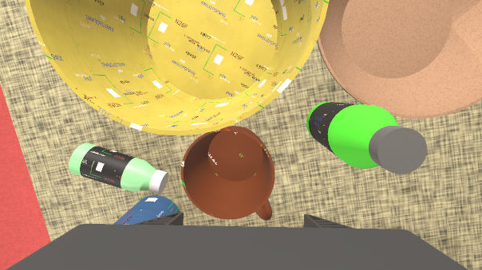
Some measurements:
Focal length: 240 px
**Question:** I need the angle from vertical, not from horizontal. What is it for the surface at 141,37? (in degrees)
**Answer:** 21 deg

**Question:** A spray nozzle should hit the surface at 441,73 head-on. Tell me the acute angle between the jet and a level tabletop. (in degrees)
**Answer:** 49 deg

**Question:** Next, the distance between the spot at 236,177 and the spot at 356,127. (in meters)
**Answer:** 0.19 meters

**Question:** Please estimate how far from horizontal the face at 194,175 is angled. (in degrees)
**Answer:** 85 deg

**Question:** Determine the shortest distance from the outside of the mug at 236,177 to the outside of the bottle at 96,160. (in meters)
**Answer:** 0.05 meters

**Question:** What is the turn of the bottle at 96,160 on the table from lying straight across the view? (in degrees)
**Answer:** 16 deg

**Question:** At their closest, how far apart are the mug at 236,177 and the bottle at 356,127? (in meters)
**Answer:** 0.05 meters

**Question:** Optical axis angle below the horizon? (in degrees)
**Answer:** 80 deg

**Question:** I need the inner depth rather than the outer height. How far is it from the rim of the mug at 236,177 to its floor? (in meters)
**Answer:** 0.08 meters

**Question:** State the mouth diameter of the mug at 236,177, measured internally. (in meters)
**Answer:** 0.09 meters

